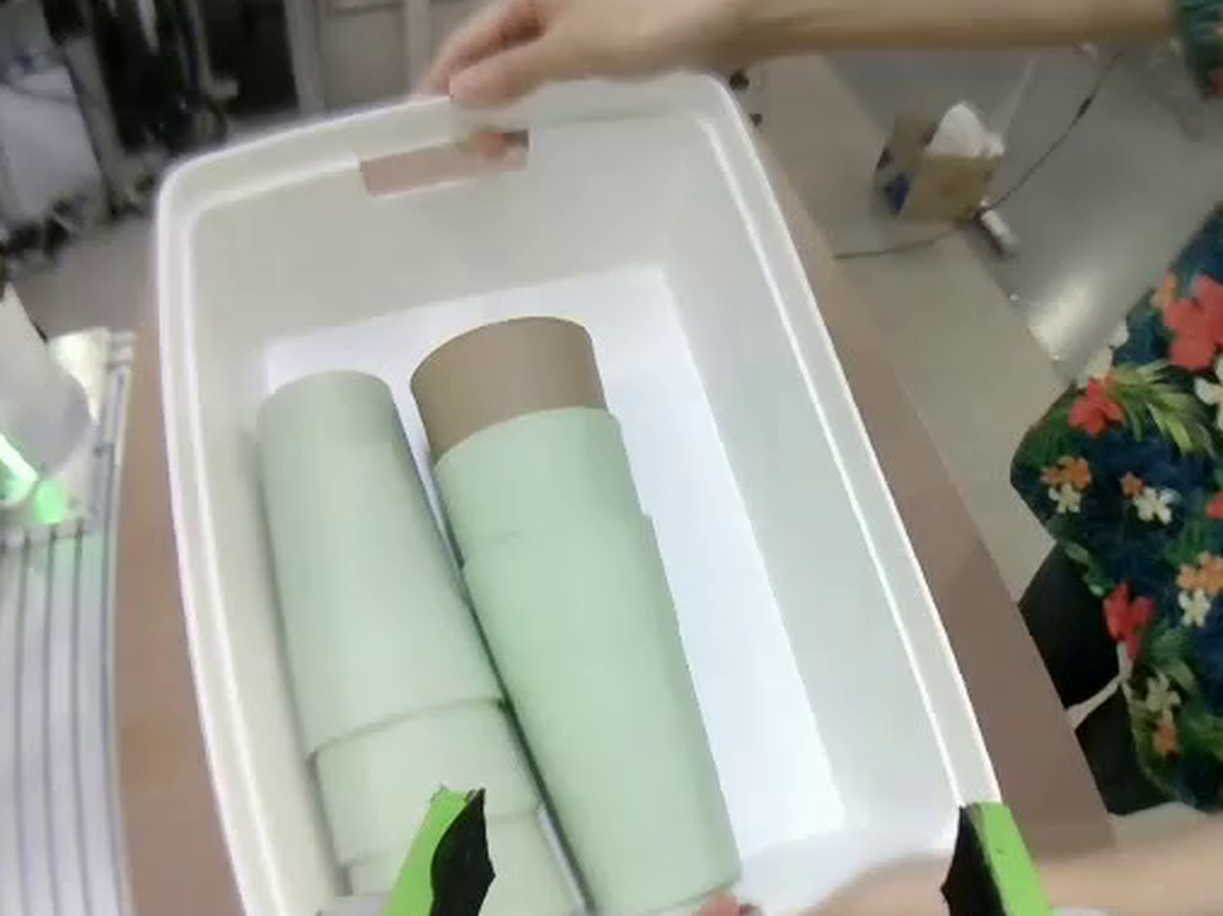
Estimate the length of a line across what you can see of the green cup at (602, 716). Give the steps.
Real size ~ 14.2 cm
Opposite edges: (553, 530), (654, 913)
Apparent size = sqrt((654 - 553)**2 + (913 - 530)**2) = 396 px
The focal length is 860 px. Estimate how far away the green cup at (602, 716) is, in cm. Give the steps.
Depth = focal length * real size / apparent size = 860 * 14.2 / 396 = 30.8 cm
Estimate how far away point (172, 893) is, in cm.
41.7
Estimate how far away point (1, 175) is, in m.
1.67
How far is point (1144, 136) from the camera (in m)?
2.86
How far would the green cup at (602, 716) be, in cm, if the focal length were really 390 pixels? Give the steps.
Depth = focal length * real size / apparent size = 390 * 14.2 / 396 = 14.0 cm
